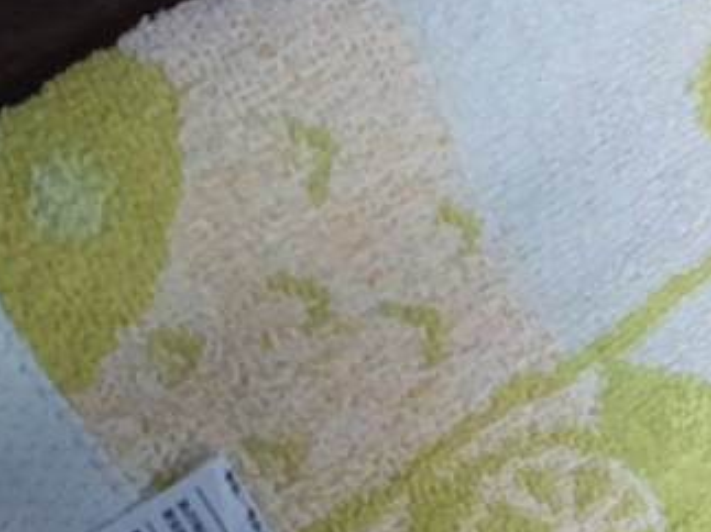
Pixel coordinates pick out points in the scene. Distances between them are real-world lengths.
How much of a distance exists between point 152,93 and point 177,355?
0.098 feet

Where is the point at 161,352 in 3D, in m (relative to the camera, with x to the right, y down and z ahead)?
(-0.022, 0.010, 0.082)

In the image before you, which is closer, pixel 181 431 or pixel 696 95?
pixel 181 431

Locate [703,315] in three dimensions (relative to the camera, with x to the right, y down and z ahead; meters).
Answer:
(0.052, 0.007, 0.103)

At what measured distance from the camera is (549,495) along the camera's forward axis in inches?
3.76

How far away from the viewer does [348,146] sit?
0.088 meters

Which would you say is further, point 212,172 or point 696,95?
point 696,95

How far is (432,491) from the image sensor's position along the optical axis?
9.2 cm

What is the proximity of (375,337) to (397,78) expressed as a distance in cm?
3.2

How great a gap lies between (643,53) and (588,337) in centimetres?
4.3

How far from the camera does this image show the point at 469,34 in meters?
0.093

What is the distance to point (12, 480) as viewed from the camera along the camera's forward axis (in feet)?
0.246

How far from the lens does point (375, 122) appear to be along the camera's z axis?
3.51 inches

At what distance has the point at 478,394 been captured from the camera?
94mm

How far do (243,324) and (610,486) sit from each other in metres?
0.056

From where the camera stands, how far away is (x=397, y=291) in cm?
9.1

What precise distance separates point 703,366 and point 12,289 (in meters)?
0.095

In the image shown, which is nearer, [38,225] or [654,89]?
[38,225]

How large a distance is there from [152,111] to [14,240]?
0.021 meters

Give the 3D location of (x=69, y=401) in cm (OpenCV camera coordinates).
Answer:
(-3.2, 1.5, 7.8)

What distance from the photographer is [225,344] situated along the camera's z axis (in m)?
0.085
